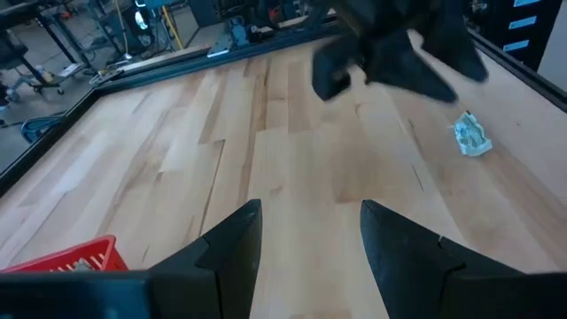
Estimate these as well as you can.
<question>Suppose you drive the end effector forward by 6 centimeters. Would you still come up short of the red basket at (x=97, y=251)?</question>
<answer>Yes</answer>
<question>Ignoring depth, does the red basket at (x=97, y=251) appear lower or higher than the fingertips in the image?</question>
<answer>Lower</answer>
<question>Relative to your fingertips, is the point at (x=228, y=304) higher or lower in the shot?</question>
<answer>Lower</answer>
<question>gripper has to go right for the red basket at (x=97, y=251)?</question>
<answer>No</answer>
